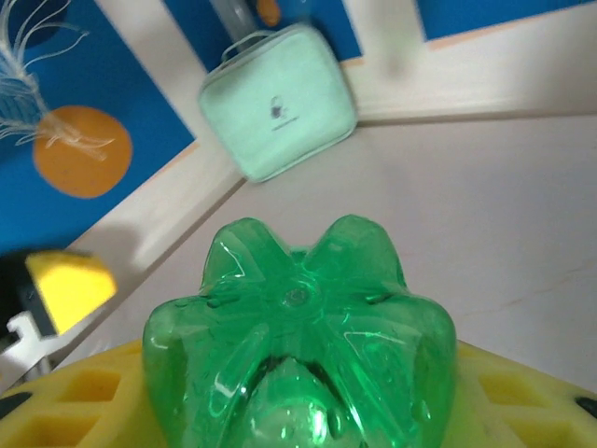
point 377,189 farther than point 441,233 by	13.0 centimeters
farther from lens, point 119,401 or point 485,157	Point 485,157
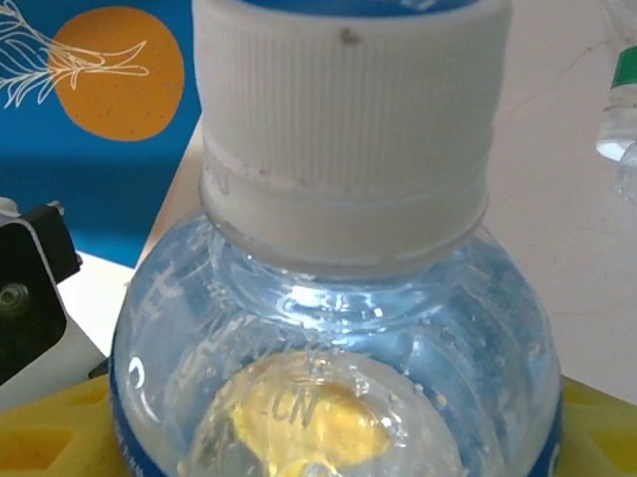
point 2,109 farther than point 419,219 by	53.6 centimeters
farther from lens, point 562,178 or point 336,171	Point 562,178
